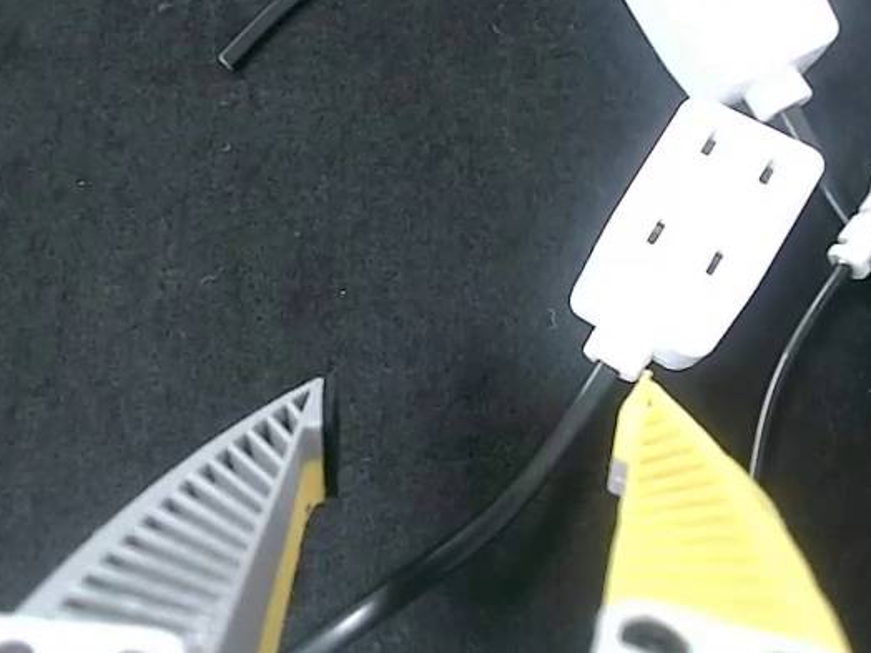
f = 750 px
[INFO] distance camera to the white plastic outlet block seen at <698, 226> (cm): 14.9
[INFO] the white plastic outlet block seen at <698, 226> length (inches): 2.2
